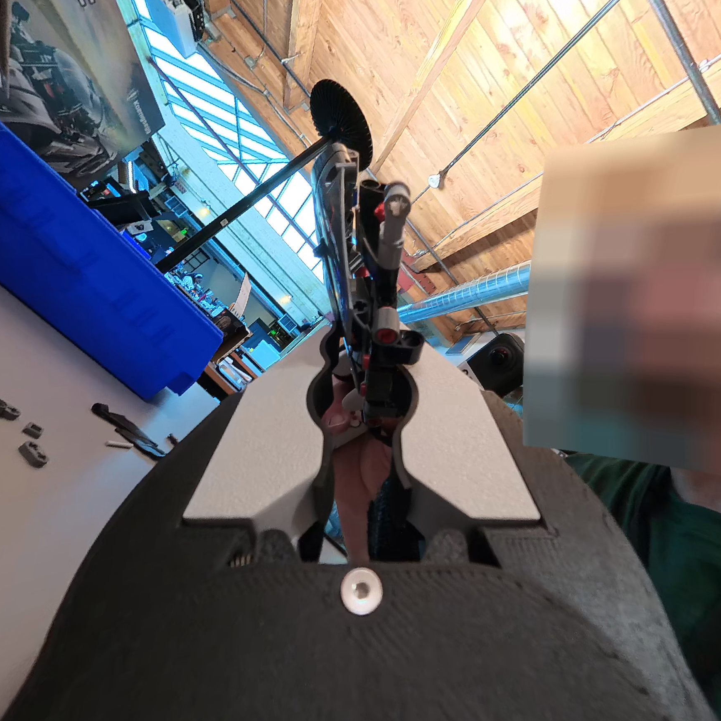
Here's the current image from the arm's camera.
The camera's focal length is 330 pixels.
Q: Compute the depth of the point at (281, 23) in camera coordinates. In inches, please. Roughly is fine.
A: 140 inches.
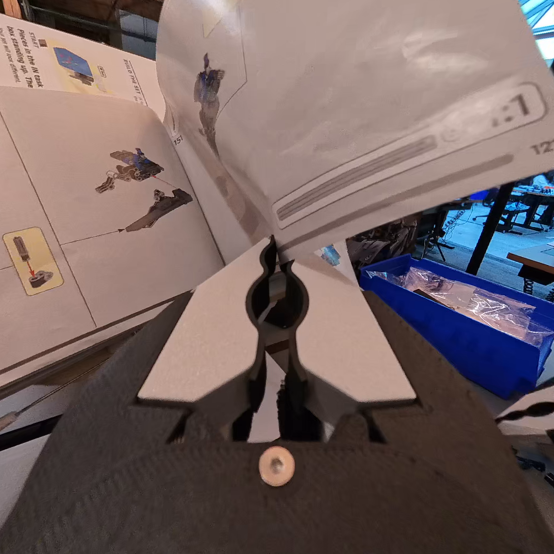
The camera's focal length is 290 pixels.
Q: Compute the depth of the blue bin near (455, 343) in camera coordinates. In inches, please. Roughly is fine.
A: 18 inches.
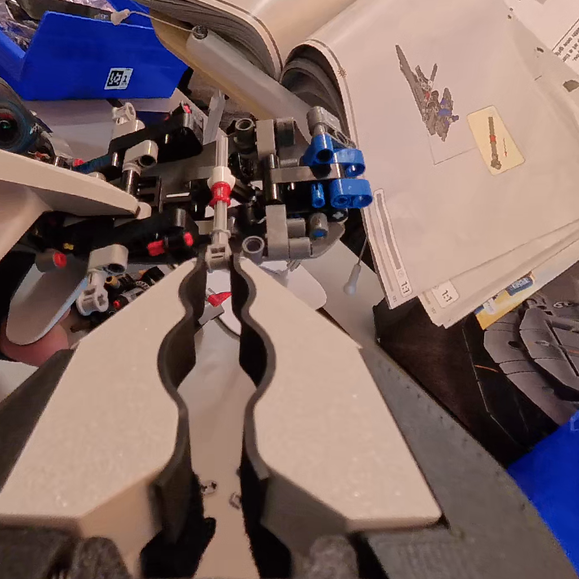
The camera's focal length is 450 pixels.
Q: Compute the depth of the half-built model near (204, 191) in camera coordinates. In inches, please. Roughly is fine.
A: 7 inches.
